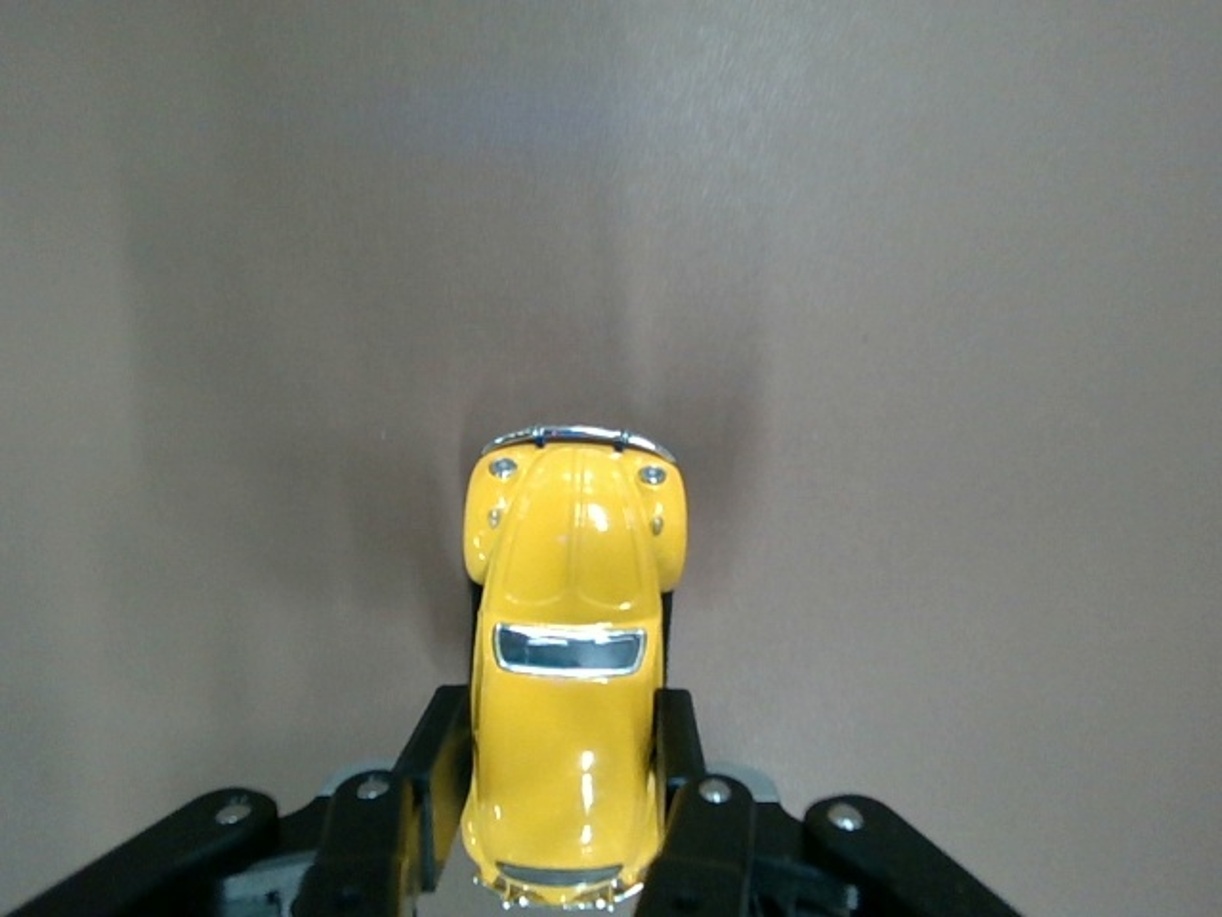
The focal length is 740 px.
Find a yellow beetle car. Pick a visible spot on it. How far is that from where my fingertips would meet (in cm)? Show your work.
Where the fingertips would meet: at (567, 730), depth ≈ 16.4 cm
Yellow beetle car: at (575, 520), depth ≈ 14.6 cm
Ahead = object depth - fingertip depth = 14.6 - 16.4 = -1.8 cm
Right of the fingertips ≈ 0.3 cm
Down from the fingertips ≈ -4.8 cm
Straight-line distance = √(ahead² + right² + down²) = √((-1.8)² + 0.3² + (-4.8)²) = 5.1 cm
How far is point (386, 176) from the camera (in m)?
0.157
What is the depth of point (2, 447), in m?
0.161
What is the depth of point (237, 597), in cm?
16.8
